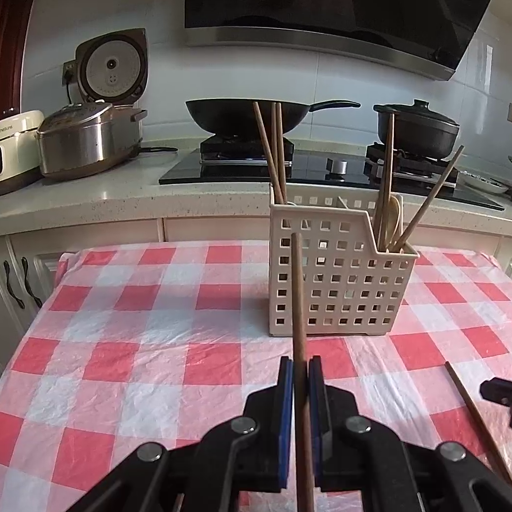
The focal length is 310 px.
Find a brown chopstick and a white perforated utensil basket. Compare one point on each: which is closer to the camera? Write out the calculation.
Brown chopstick: at (301, 382), depth ≈ 11.7 cm
White perforated utensil basket: at (355, 286), depth ≈ 29.8 cm
Compare the depths: 11.7 < 29.8
Closer: brown chopstick
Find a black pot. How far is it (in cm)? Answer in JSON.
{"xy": [426, 133], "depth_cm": 64.1}
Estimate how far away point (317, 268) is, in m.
0.282
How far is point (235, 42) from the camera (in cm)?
67.9
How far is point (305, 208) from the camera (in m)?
0.245
